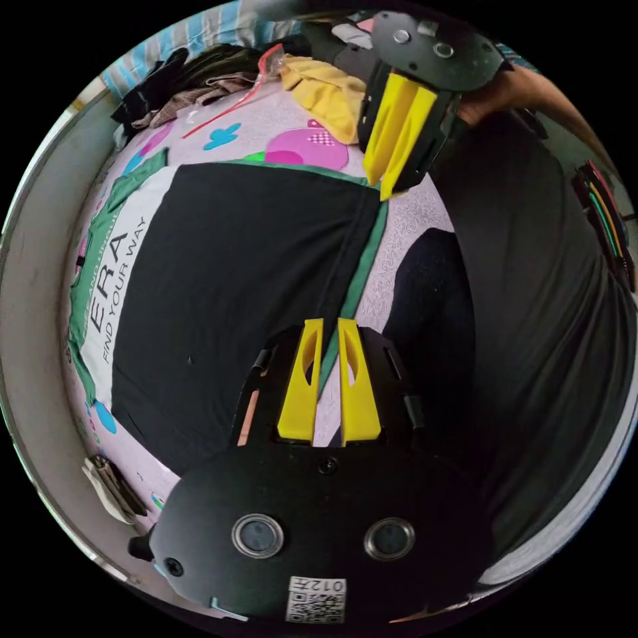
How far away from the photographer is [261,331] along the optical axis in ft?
0.740

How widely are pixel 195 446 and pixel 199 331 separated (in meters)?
0.202

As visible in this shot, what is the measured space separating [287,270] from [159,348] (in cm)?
25.0

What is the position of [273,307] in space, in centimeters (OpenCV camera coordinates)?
(-5.9, -2.2, 22.4)

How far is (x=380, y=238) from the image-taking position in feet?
0.717

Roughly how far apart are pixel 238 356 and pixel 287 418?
0.188 metres

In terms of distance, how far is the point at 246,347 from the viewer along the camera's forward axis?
227mm

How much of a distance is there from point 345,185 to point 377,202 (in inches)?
2.02

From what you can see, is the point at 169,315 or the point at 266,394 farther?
the point at 169,315

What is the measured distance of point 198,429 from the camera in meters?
0.236

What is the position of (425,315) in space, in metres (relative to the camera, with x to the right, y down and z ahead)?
(0.113, -0.011, 0.185)

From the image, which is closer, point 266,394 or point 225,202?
point 266,394

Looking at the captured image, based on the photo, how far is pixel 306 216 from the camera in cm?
22.0

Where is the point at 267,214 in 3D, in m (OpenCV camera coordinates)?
(-0.074, -0.151, 0.223)

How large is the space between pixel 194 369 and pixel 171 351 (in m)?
0.055

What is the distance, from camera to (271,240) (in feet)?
0.731

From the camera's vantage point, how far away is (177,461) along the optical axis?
0.789 ft

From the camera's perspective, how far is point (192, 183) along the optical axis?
23.3 centimetres

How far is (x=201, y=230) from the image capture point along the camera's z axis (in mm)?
231

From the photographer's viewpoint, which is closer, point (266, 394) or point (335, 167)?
point (266, 394)

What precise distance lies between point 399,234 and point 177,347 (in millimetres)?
357
